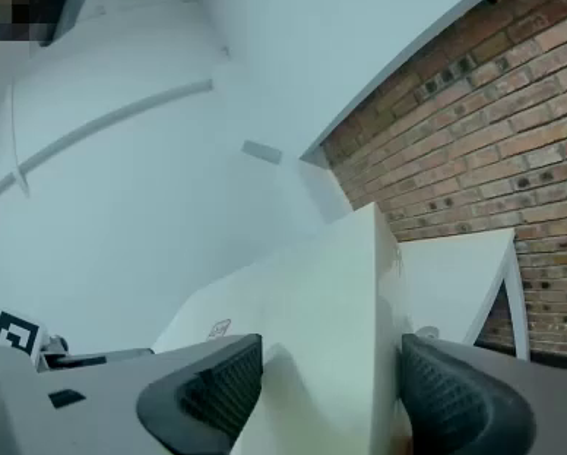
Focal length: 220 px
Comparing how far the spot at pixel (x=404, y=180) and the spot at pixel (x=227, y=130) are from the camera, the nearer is the spot at pixel (x=404, y=180).
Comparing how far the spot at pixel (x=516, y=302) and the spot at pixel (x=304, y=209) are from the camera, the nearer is the spot at pixel (x=516, y=302).
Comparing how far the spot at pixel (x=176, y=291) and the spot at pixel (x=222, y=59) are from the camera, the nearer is the spot at pixel (x=176, y=291).
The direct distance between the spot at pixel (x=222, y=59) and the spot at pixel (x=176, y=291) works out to 58.7 inches.
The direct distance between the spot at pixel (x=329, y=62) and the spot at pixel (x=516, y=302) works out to 47.0 inches.
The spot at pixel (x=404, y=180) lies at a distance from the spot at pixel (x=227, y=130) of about 41.2 inches.
